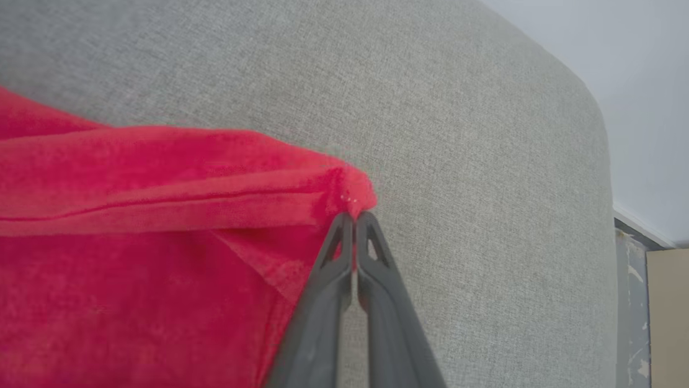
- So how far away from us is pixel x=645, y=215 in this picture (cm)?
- roughly 69.3 cm
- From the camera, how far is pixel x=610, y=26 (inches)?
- roughly 14.9 in
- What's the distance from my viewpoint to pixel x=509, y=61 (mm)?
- roughly 263 mm
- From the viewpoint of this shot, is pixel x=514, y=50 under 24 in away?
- yes
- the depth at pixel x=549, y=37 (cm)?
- roughly 41.5 cm
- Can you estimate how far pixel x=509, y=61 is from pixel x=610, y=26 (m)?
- roughly 0.259 m
